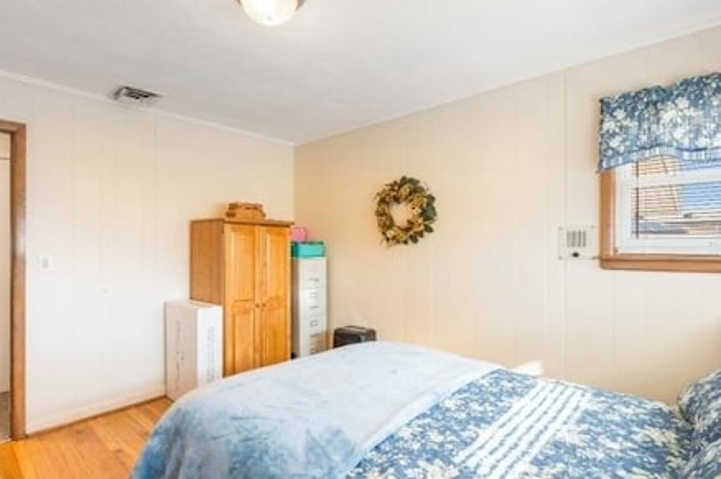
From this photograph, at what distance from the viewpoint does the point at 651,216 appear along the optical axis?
247 cm

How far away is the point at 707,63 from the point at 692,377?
165 centimetres

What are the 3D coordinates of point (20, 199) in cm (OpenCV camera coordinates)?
(-226, -26, 271)

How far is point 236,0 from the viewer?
1.95m

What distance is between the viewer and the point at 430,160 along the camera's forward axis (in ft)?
11.3

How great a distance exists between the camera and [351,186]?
401 cm

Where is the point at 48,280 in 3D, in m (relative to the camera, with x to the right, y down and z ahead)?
(-2.20, 0.29, 2.87)

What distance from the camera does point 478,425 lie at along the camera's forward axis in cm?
142

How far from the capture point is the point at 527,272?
2.86 m

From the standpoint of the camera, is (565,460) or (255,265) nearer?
(565,460)

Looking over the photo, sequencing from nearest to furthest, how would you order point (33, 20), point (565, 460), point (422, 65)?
point (565, 460), point (33, 20), point (422, 65)

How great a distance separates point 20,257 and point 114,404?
4.26 feet

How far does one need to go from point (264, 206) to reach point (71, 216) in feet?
5.66

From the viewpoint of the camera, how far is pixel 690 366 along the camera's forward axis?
2.26 metres

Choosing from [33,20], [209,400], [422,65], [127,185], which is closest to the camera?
[209,400]

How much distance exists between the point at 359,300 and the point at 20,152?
2.80 m

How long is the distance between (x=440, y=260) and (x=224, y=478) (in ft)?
7.98

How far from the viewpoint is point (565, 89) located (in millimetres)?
2743

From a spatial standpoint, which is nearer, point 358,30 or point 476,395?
point 476,395

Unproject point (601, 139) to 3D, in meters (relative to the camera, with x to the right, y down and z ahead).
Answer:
(1.41, -0.58, 2.53)

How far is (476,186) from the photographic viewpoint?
3.16 metres

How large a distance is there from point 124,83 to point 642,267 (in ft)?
11.5

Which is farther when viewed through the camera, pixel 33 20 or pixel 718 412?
pixel 33 20
